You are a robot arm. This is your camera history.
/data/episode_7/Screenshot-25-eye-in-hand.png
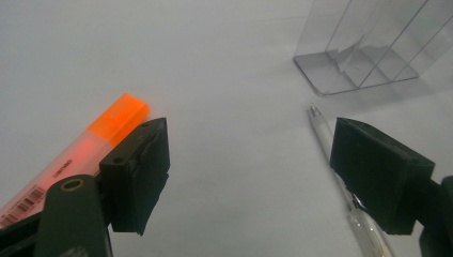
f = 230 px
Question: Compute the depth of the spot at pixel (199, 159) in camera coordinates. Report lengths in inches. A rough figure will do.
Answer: 7 inches

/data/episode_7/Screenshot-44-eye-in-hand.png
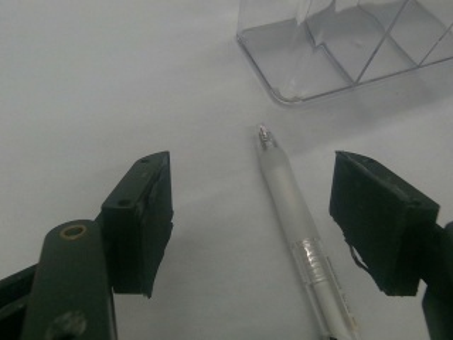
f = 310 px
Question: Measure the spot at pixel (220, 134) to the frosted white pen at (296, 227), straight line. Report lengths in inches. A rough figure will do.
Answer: 2 inches

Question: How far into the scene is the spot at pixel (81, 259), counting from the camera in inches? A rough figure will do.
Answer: 2 inches

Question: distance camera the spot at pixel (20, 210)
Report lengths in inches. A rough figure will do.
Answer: 5 inches

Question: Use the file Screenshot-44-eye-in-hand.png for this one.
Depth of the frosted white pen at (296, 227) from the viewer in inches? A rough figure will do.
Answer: 5 inches

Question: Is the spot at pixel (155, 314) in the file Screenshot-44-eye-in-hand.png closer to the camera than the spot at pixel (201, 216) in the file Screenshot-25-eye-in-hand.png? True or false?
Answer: True

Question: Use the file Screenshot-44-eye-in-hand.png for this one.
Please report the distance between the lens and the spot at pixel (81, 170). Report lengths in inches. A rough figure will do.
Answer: 5 inches

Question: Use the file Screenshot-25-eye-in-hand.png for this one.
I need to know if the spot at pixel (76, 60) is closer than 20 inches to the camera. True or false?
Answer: True

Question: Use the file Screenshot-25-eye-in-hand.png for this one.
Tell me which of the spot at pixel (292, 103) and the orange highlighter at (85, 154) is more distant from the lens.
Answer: The spot at pixel (292, 103)

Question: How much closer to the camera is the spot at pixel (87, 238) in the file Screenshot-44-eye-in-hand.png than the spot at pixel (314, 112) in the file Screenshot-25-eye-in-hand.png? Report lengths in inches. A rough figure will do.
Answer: 5 inches

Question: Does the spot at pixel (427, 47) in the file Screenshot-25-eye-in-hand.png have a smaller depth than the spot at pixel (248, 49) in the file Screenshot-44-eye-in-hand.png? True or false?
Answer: False

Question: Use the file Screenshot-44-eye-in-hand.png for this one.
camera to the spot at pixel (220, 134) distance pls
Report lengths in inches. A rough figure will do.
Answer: 6 inches

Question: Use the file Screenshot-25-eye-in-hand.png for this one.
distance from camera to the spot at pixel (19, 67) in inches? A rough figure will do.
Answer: 8 inches

